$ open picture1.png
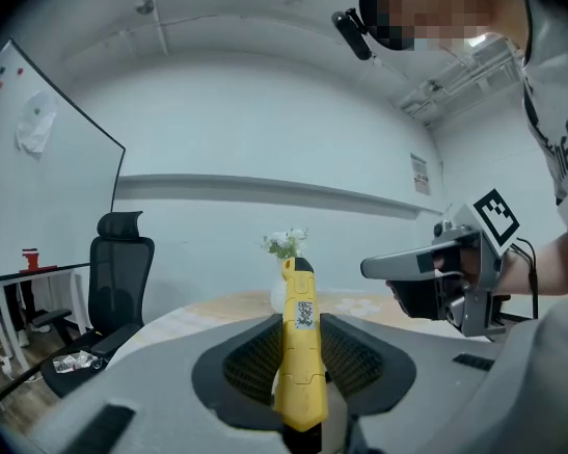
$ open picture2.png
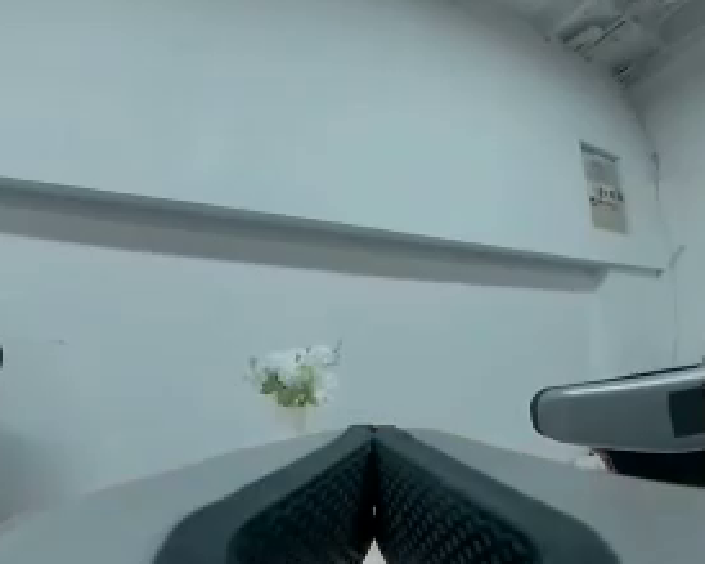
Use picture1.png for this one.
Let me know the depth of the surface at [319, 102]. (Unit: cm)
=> The depth is 134.7 cm.
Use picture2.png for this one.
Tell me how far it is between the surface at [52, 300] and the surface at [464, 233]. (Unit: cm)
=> That's roughly 158.1 cm.
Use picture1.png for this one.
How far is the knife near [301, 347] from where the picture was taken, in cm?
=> The depth is 9.0 cm.
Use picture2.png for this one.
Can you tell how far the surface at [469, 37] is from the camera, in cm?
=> The surface at [469, 37] sits about 179.6 cm away.
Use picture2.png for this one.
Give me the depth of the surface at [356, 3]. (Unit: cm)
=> Maybe 155.1 cm.
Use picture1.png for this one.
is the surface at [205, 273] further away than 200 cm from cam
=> no
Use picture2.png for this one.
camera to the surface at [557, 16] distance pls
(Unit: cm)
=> Roughly 196.2 cm from the viewpoint.
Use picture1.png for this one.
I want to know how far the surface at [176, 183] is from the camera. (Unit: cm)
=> Somewhere near 115.8 cm.
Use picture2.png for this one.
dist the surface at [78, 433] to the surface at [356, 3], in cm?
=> About 208.4 cm, straight-line.
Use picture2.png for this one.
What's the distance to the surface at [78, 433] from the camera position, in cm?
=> Around 112.5 cm.
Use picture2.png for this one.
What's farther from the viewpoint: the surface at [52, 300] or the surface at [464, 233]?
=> The surface at [464, 233] is the farther one.
